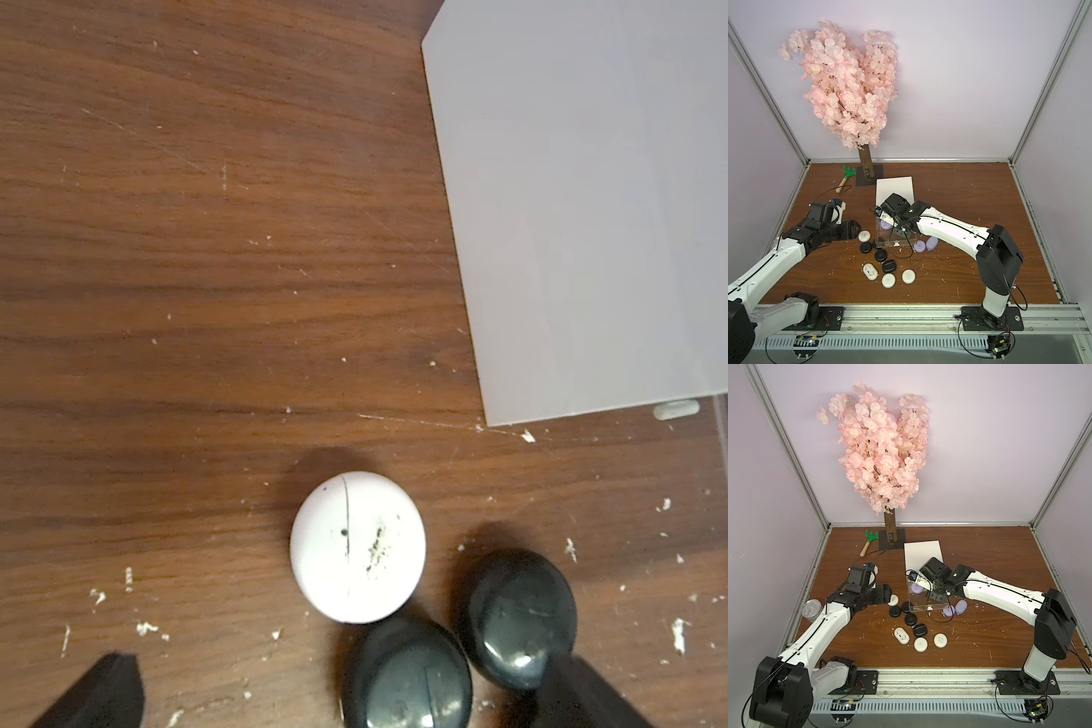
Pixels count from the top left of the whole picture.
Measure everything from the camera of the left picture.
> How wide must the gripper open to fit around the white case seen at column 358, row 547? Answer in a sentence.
The white case seen at column 358, row 547 measures 48 millimeters across.
